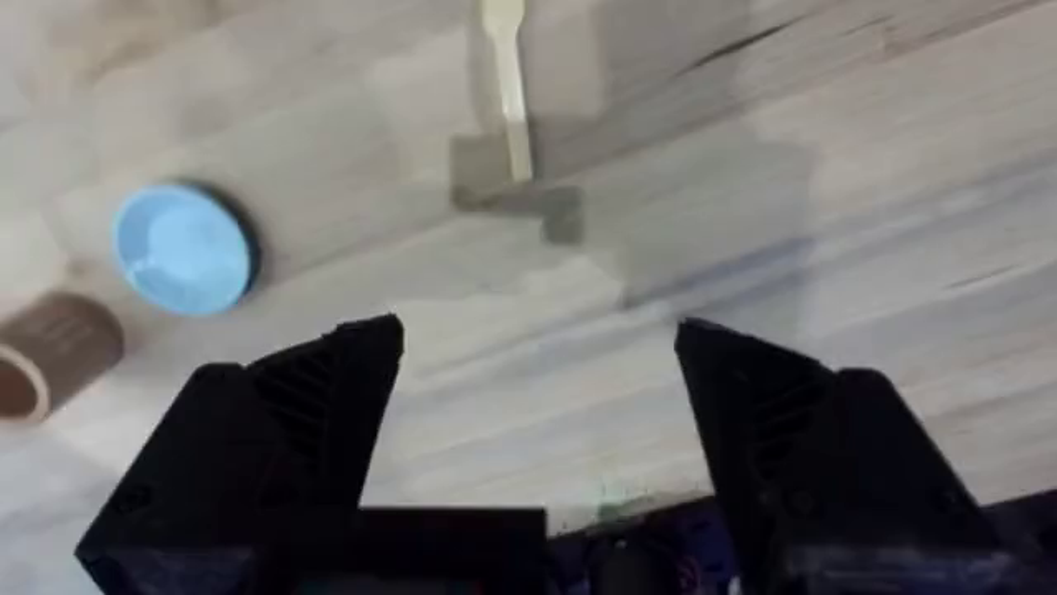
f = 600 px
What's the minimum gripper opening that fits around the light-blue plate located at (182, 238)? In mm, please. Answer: Around 80 mm
